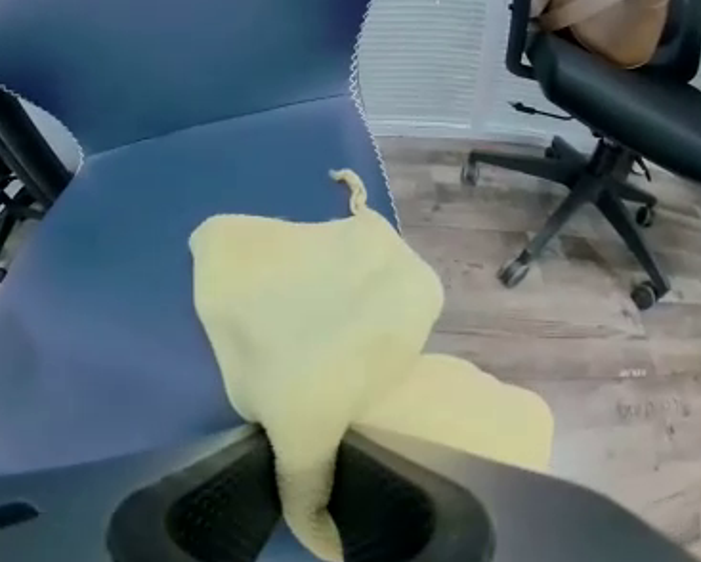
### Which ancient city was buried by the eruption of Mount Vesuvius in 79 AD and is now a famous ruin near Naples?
Pompeii was buried by the eruption of Mount Vesuvius.

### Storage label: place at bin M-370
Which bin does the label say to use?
The label says to use bin M-370.

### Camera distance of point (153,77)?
220 millimeters

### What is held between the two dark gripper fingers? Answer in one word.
Cloth

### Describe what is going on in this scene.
A gripper is pinching a pale yellow cloth above a dark blue padded surface. Behind it is a wood-look floor with a black wheeled office chair, and there are white slats in the background. A tan item rests on the chair.

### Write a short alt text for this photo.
A robot-style gripper holds a yellow fabric piece over a blue padded surface in a room with a rolling chair.

